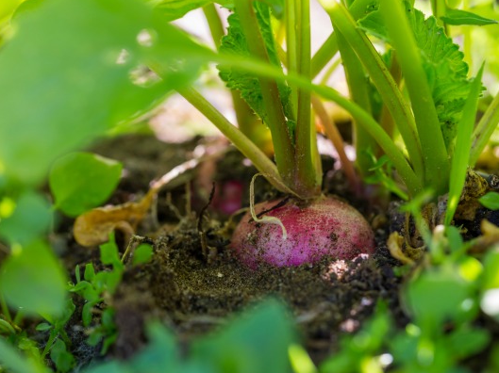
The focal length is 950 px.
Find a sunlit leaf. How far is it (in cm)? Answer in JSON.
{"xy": [83, 181], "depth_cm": 26.9}
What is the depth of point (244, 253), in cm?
32.9
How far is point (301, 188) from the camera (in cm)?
34.0
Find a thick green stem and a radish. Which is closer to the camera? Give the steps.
Thick green stem: pixel (340, 101), depth ≈ 27.5 cm
Radish: pixel (302, 234), depth ≈ 32.3 cm
Depths: 27.5 < 32.3
Closer: thick green stem
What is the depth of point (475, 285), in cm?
23.4
